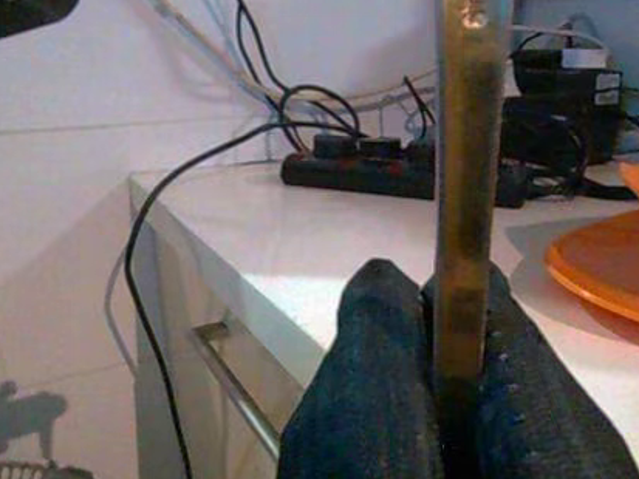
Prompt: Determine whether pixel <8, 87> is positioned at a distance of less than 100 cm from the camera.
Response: yes

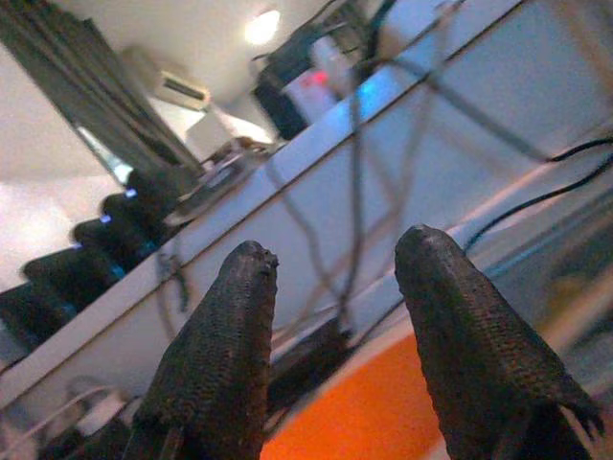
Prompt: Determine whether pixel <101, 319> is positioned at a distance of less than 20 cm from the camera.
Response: no

